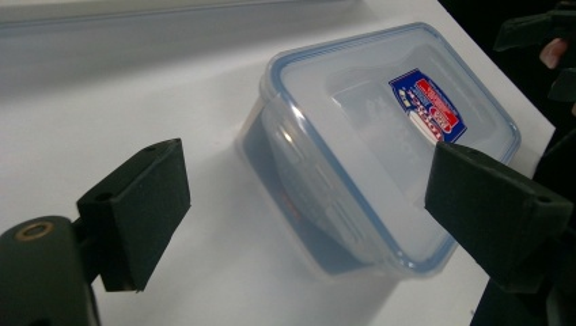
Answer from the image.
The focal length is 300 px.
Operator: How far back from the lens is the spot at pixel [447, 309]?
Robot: 20.4 cm
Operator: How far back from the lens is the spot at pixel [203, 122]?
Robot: 18.7 cm
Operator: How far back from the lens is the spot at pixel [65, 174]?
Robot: 13.8 cm
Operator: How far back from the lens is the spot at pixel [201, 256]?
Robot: 14.8 cm
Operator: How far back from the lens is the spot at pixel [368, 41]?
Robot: 18.2 cm
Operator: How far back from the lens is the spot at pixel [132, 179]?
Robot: 7.1 cm
